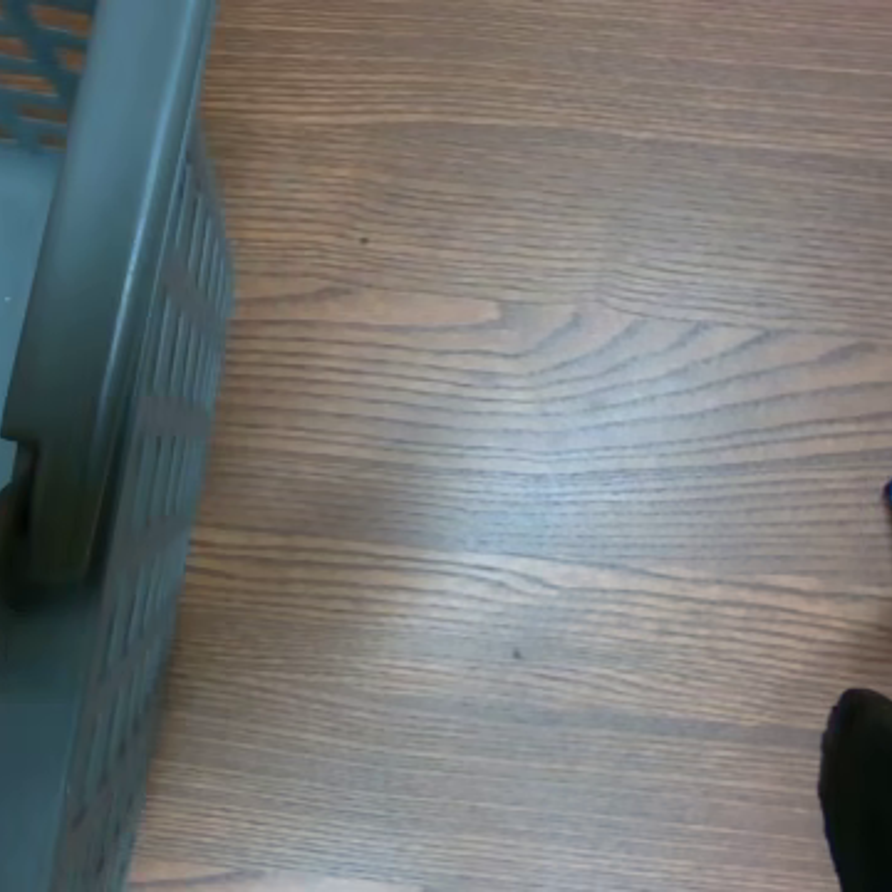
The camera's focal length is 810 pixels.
Query: Please tell me the depth of the grey basket located at (110, 372) as seen from the camera. (in mm) Roughly is fine.
Result: ~152 mm.
Query: Sideways distance, fingertips to the grey basket located at (110, 372)? (in mm) Roughly is fine.
Result: Left: 52 mm.
Query: Vertical offset of the grey basket located at (110, 372) w.r.t. gripper axis, gripper frame. (in mm) Roughly is fine.
Result: Up: 18 mm.
